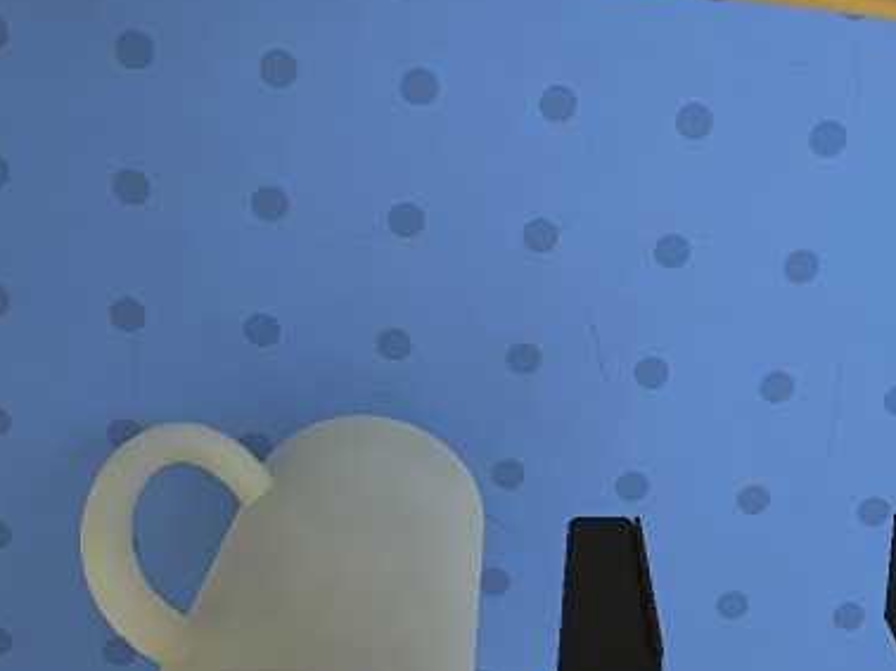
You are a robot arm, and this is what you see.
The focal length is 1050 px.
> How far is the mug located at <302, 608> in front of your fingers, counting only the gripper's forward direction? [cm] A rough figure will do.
roughly 8 centimeters
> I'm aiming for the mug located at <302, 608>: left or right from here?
left
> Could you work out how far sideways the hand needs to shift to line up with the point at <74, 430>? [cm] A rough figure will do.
left 16 centimeters
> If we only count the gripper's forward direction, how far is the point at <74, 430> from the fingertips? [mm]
roughly 166 millimeters
